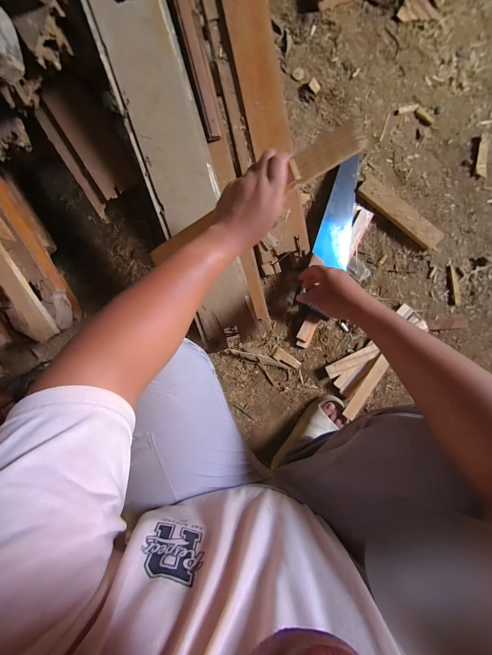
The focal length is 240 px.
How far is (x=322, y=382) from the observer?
2.289 feet

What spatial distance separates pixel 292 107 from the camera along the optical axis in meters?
0.644

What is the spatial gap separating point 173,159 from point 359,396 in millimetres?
709

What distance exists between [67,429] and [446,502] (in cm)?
39.5

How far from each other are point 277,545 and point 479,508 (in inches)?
8.14

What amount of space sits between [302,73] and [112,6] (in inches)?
18.34

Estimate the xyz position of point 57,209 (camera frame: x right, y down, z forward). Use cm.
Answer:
(-53.6, -33.6, 68.0)

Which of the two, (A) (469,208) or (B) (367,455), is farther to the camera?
(A) (469,208)

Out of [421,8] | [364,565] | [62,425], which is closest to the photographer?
[62,425]

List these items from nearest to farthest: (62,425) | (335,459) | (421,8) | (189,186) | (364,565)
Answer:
(62,425)
(364,565)
(335,459)
(189,186)
(421,8)

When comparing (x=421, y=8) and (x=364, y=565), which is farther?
(x=421, y=8)

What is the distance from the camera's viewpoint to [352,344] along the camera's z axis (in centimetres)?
68.4

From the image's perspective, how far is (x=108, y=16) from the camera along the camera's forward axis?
39.1cm

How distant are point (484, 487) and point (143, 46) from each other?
77.0 centimetres

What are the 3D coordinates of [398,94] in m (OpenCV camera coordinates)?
(0.401, -0.613, 0.627)

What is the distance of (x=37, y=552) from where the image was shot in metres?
0.146

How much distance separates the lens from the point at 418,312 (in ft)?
2.169

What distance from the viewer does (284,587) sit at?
0.674ft

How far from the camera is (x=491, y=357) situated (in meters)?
0.660

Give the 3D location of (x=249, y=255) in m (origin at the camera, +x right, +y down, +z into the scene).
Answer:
(0.008, -0.178, 0.594)

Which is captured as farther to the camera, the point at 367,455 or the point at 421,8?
the point at 421,8

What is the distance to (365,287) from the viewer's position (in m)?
0.677

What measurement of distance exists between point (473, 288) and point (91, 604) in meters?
0.919
